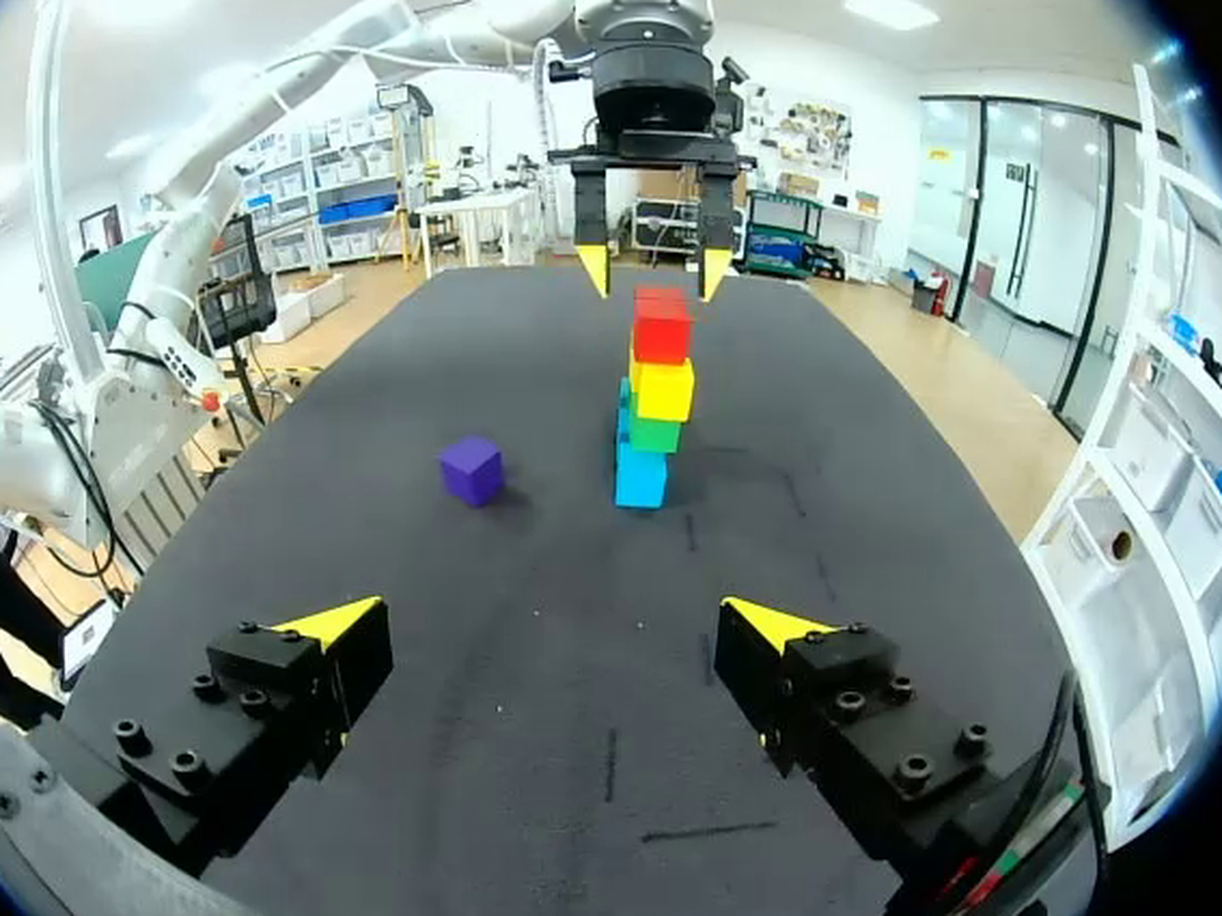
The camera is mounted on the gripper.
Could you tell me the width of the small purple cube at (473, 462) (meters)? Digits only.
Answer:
0.038
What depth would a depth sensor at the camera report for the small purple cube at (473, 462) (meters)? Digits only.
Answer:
0.285
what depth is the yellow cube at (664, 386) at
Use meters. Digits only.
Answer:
0.256
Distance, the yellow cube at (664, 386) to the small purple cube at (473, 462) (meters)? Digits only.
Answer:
0.127
